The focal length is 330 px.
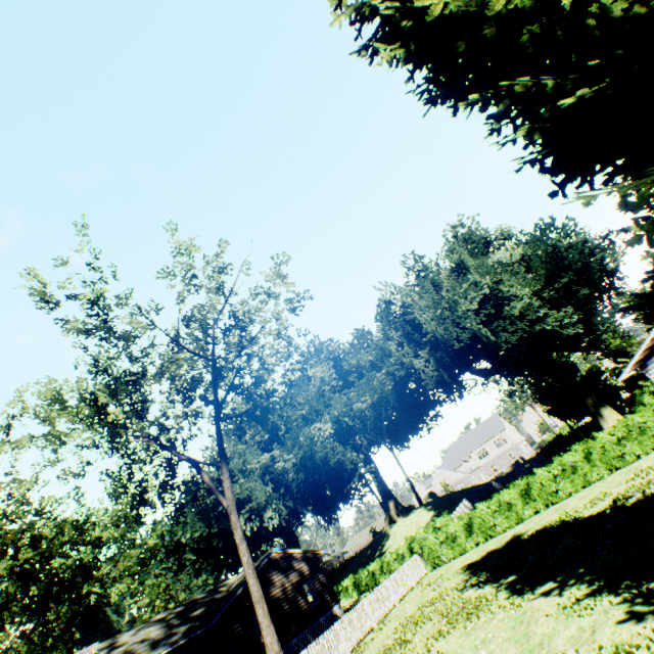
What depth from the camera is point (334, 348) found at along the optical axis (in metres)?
53.2

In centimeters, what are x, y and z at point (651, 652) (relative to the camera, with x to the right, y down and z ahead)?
(529, 531, 533)

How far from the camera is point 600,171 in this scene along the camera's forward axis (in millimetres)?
6898

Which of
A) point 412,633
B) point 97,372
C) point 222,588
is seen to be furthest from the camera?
point 222,588

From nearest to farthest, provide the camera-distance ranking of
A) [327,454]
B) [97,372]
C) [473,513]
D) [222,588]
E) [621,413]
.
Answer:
[97,372] → [473,513] → [222,588] → [327,454] → [621,413]

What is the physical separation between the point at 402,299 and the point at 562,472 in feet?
71.7

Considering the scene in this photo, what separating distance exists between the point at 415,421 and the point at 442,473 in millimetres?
31006

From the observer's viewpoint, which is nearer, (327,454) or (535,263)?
(535,263)

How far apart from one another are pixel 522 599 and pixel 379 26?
65.5ft

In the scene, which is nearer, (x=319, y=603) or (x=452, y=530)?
(x=452, y=530)

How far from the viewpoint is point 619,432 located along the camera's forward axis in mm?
18062

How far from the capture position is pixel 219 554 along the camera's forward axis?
35.6 meters

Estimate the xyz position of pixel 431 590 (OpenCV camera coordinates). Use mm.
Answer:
(5816, 14610, 18156)

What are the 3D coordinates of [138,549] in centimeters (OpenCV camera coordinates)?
(-2036, 2400, 3531)

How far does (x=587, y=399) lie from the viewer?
30.3 metres

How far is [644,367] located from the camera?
20.8 metres

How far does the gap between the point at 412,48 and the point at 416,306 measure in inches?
1054

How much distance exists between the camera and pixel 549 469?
19750 mm

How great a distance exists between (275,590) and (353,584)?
15.3m

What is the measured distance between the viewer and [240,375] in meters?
23.5

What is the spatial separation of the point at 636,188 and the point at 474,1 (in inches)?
219

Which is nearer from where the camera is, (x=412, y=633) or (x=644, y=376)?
(x=412, y=633)

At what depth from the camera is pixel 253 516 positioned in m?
33.6
